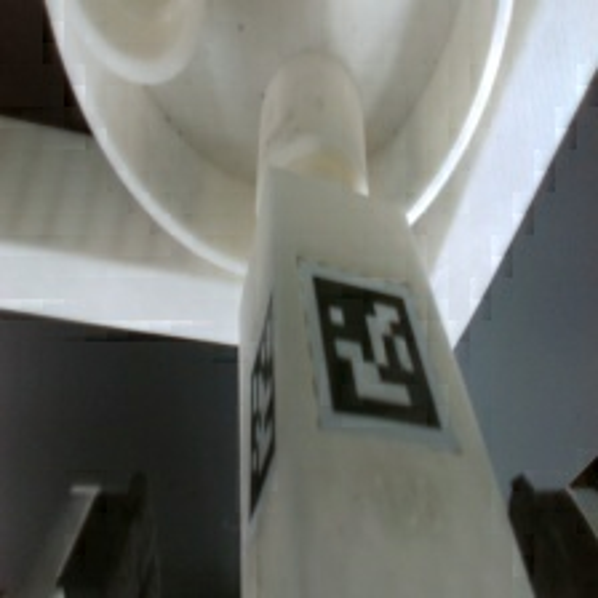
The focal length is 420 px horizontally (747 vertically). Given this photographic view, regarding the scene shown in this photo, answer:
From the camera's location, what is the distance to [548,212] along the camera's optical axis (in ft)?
0.549

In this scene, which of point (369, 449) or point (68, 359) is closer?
point (369, 449)

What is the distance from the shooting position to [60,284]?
0.133 m

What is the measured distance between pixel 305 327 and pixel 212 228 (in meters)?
0.062

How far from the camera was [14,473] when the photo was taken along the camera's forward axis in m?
0.263

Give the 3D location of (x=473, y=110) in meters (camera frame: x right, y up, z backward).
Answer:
(0.043, 0.026, -0.106)

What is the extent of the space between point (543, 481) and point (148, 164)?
28.5cm

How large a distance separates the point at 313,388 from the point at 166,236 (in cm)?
8.2

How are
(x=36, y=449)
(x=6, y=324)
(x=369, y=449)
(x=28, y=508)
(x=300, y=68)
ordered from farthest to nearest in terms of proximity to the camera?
1. (x=28, y=508)
2. (x=36, y=449)
3. (x=6, y=324)
4. (x=300, y=68)
5. (x=369, y=449)

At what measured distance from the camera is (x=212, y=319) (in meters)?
0.143

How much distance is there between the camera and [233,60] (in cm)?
12.0

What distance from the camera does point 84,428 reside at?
23.9cm

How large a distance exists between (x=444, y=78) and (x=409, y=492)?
77mm

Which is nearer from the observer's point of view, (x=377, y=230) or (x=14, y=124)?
(x=377, y=230)

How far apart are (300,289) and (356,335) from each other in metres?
0.012

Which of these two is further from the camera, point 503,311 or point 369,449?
point 503,311

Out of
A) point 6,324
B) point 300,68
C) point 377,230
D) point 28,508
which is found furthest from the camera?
point 28,508

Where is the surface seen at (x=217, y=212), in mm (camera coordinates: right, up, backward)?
(-27, 14, -132)

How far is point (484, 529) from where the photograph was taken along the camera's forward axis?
6.5cm

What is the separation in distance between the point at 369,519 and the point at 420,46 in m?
0.085

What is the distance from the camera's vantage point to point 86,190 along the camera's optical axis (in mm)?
136

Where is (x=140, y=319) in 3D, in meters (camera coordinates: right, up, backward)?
(-0.055, -0.005, -0.142)

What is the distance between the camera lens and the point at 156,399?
226 mm
